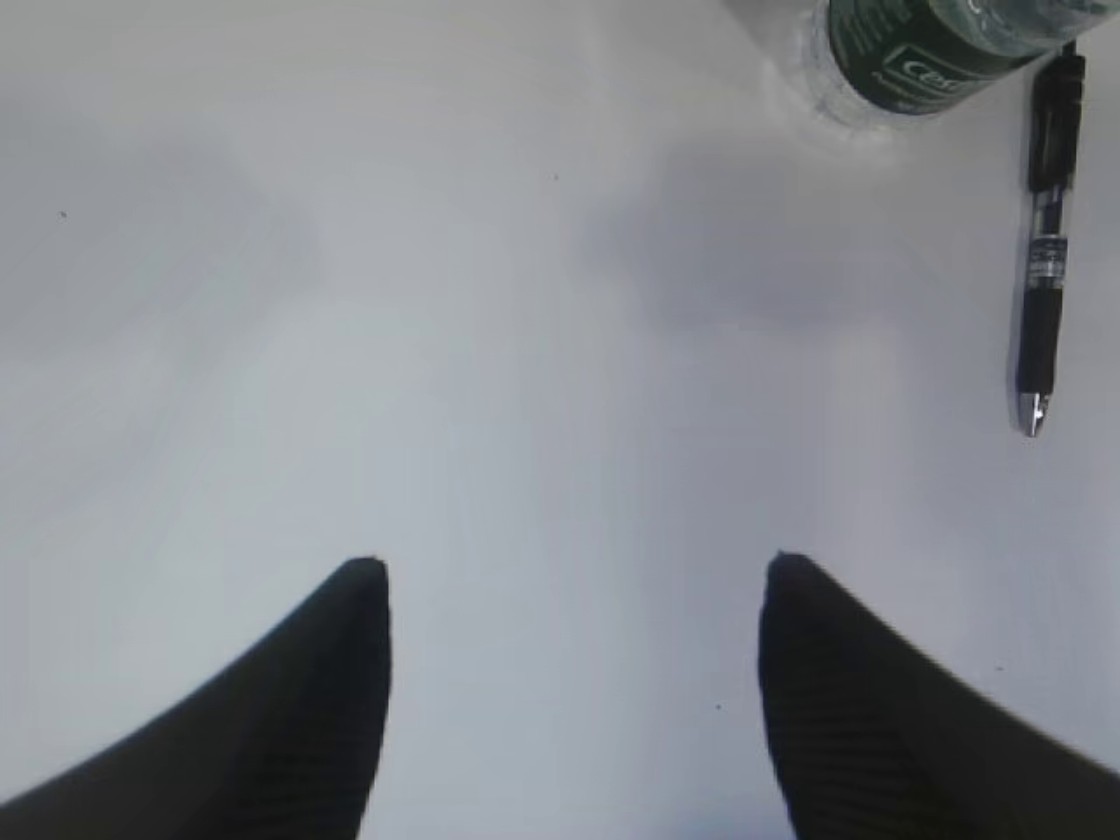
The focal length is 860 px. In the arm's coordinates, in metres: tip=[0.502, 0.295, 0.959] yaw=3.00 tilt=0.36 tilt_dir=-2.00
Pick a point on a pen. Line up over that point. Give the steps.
Pen: pixel (1059, 83)
Where the gripper would land: (511, 472)
Error right in the picture ≈ 0.197 m
Error up in the picture ≈ 0.142 m
Picture right, in the arm's axes = (cos(yaw), sin(yaw)) = (cos(3.00), sin(3.00)) = (-0.990, 0.141)
Picture up, in the arm's axes = (-sin(yaw), cos(yaw)) = (-0.141, -0.990)
Move = error right × picture right + error up × picture up = 0.197 × (-0.990, 0.141) + 0.142 × (-0.141, -0.990) = (-0.215, -0.113) m
Target = tip + move = (0.502, 0.295) + (-0.215, -0.113) = (0.287, 0.182) m
Length of the move = √((-0.215)² + (-0.113)²) = 0.243 m
Lined up to begin with (within 0.02 m)? 0.243 ≥ 0.02, so no
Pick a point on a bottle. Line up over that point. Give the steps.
Bottle: pixel (888, 62)
Where the gripper would land: (511, 472)
Error right in the picture ≈ 0.111 m
Error up in the picture ≈ 0.131 m
Picture right, in the arm's axes = (cos(yaw), sin(yaw)) = (cos(3.00), sin(3.00)) = (-0.990, 0.141)
Picture up, in the arm's axes = (-sin(yaw), cos(yaw)) = (-0.141, -0.990)
Move = error right × picture right + error up × picture up = 0.111 × (-0.990, 0.141) + 0.131 × (-0.141, -0.990) = (-0.128, -0.114) m
Target = tip + move = (0.502, 0.295) + (-0.128, -0.114) = (0.374, 0.181) m
Length of the move = √((-0.128)² + (-0.114)²) = 0.171 m
Lined up to begin with (within 0.02 m)? 0.171 ≥ 0.02, so no
